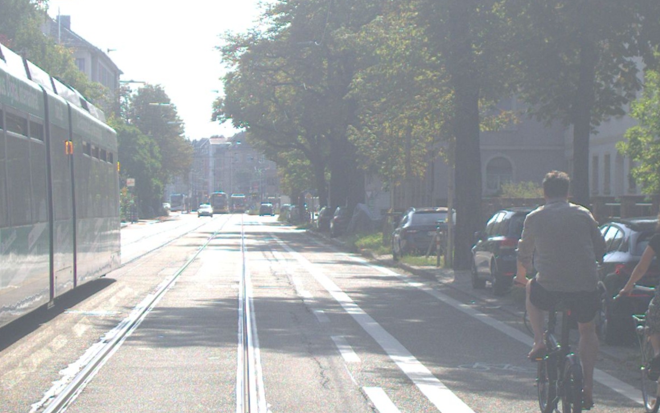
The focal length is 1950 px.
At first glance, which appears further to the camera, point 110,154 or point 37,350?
point 110,154

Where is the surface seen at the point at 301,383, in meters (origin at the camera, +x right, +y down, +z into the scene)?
(-0.25, 1.52, 16.88)

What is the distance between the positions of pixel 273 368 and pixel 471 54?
2283 cm

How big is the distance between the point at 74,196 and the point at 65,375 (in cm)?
784

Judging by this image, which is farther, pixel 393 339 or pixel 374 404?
pixel 393 339

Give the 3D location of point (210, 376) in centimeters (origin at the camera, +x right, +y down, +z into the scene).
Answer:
(-107, 151, 1745)

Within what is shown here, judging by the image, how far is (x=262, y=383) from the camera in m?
16.9

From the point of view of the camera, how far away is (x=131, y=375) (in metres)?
17.3

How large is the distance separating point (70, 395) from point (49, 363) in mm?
3082

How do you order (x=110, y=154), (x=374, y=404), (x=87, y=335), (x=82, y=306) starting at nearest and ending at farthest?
(x=374, y=404) < (x=87, y=335) < (x=82, y=306) < (x=110, y=154)

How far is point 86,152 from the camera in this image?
27.8 m

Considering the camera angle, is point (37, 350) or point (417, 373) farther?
point (37, 350)

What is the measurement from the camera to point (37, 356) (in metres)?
19.6

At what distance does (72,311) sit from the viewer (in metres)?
27.4

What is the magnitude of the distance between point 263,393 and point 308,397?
1.60 feet

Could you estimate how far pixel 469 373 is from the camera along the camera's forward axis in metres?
18.5

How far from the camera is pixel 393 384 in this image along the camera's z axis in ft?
55.1

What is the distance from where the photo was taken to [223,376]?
17.4 metres

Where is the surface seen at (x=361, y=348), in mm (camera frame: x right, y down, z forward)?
(338, 1529, 21109)

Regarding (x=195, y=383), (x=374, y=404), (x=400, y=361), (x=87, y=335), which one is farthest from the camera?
(x=87, y=335)

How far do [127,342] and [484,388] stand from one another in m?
5.94

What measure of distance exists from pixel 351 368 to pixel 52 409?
15.6ft

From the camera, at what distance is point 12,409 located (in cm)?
1460
